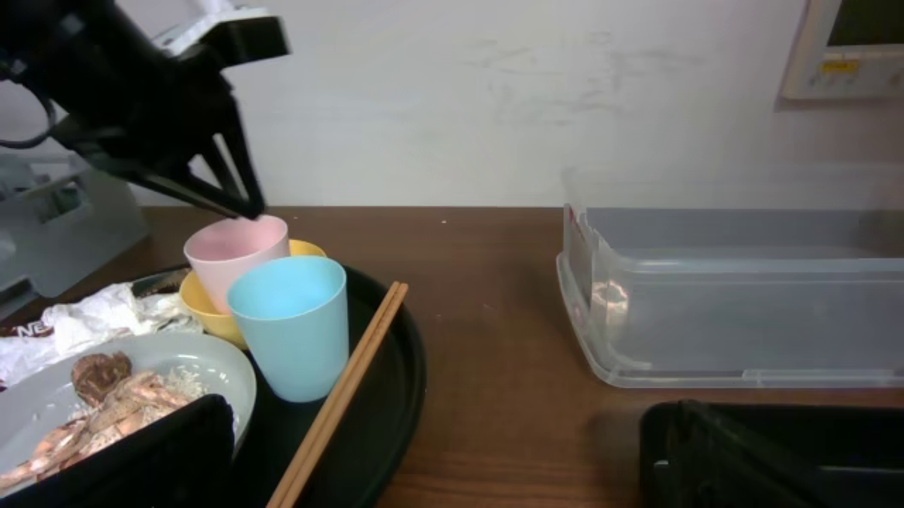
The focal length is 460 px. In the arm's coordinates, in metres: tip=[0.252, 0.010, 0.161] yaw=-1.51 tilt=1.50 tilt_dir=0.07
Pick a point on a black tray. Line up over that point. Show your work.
Black tray: at (372, 438)
Where the gripper would land: below the image
Error right in the image ≈ -0.057 m
Error up in the image ≈ 0.136 m
Image right, in the arm's axes = (cos(yaw), sin(yaw)) = (cos(-1.51), sin(-1.51)) = (0.061, -0.998)
Image up, in the arm's axes = (-sin(yaw), cos(yaw)) = (0.998, 0.061)
Move = error right · image right + error up · image up = -0.057 · (0.061, -0.998) + 0.136 · (0.998, 0.061) = (0.132, 0.065) m
New position = tip + move = (0.252, 0.010) + (0.132, 0.065) = (0.384, 0.075) m
Distance to move = √(0.132² + 0.065²) = 0.147 m
Already lined up (within 0.02 m)? 0.147 ≥ 0.02, so no
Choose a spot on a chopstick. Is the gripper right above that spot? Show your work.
Chopstick: at (334, 408)
Where the gripper would land: below the image
Error right in the image ≈ -0.081 m
Error up in the image ≈ 0.145 m
Image right, in the arm's axes = (cos(yaw), sin(yaw)) = (cos(-1.51), sin(-1.51)) = (0.061, -0.998)
Image up, in the arm's axes = (-sin(yaw), cos(yaw)) = (0.998, 0.061)
Move = error right · image right + error up · image up = -0.081 · (0.061, -0.998) + 0.145 · (0.998, 0.061) = (0.140, 0.090) m
New position = tip + move = (0.252, 0.010) + (0.140, 0.090) = (0.392, 0.100) m
Distance to move = √(0.140² + 0.090²) = 0.166 m
Lined up (within 0.02 m)? 0.166 ≥ 0.02, so no
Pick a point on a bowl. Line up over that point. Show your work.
Bowl: at (221, 326)
Where the gripper would land: below the image
Error right in the image ≈ -0.182 m
Error up in the image ≈ 0.214 m
Image right, in the arm's axes = (cos(yaw), sin(yaw)) = (cos(-1.51), sin(-1.51)) = (0.061, -0.998)
Image up, in the arm's axes = (-sin(yaw), cos(yaw)) = (0.998, 0.061)
Move = error right · image right + error up · image up = -0.182 · (0.061, -0.998) + 0.214 · (0.998, 0.061) = (0.202, 0.195) m
New position = tip + move = (0.252, 0.010) + (0.202, 0.195) = (0.454, 0.205) m
Distance to move = √(0.202² + 0.195²) = 0.281 m
Already lined up (within 0.02 m)? 0.281 ≥ 0.02, so no
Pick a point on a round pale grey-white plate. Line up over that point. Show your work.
Round pale grey-white plate: at (38, 402)
Where the gripper would land: below the image
Error right in the image ≈ -0.297 m
Error up in the image ≈ 0.161 m
Image right, in the arm's axes = (cos(yaw), sin(yaw)) = (cos(-1.51), sin(-1.51)) = (0.061, -0.998)
Image up, in the arm's axes = (-sin(yaw), cos(yaw)) = (0.998, 0.061)
Move = error right · image right + error up · image up = -0.297 · (0.061, -0.998) + 0.161 · (0.998, 0.061) = (0.143, 0.306) m
New position = tip + move = (0.252, 0.010) + (0.143, 0.306) = (0.395, 0.316) m
Distance to move = √(0.143² + 0.306²) = 0.338 m
Already lined up (within 0.02 m)? 0.338 ≥ 0.02, so no
